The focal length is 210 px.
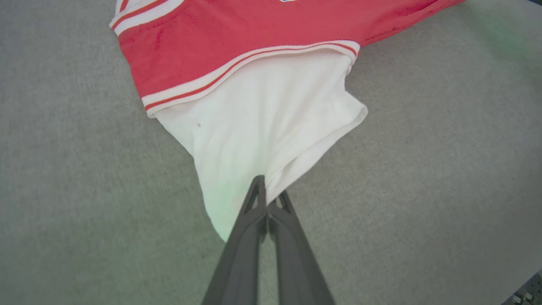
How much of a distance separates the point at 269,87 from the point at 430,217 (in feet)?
0.587

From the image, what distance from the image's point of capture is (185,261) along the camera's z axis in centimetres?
15.0

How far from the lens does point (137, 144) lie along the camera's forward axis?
163 millimetres

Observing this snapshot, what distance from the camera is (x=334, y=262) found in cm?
16.1

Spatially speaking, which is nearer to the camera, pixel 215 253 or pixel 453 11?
pixel 215 253

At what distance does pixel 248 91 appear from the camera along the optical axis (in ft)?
0.520

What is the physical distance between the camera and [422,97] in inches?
7.97

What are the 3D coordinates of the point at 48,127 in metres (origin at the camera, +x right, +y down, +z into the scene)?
(-0.179, -0.017, 0.162)

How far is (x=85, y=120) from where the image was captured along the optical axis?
16.5 cm

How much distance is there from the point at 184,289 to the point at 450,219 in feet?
0.753

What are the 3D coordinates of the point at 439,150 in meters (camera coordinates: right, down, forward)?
(0.161, 0.002, 0.193)

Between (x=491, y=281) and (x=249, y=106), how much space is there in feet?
0.885

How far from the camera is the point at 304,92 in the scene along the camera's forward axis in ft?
0.504

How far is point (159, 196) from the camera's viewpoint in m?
0.156

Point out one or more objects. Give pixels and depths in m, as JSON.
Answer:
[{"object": "white sleeve", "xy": [262, 127], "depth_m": 0.145}]

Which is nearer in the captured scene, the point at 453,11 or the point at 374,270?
the point at 374,270

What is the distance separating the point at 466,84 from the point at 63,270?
1.304ft
